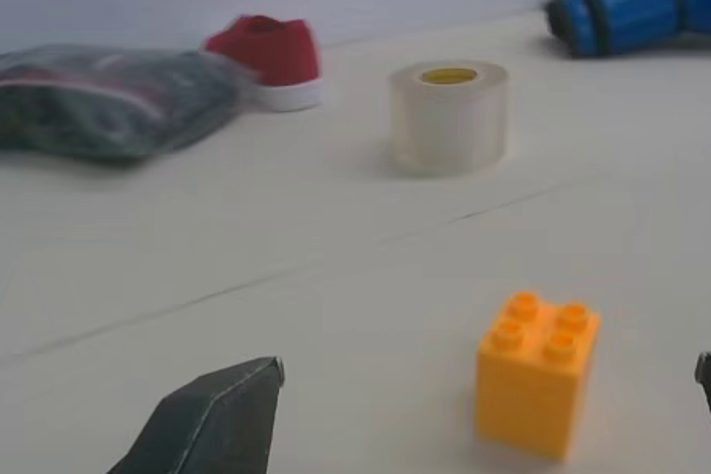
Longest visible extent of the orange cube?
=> Approx. 4.8 centimeters
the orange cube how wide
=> Approx. 3.2 centimeters
